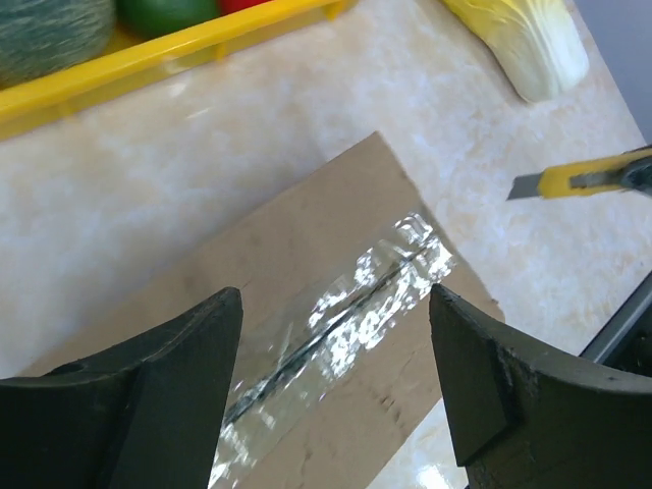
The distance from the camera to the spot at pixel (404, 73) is 42.4 cm.
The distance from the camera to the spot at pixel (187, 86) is 32.8 cm.
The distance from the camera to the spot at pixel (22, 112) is 23.0 cm.
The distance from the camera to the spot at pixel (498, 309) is 28.8 cm.
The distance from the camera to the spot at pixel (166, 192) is 30.8 cm.
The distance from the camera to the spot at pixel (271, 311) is 22.4 cm.
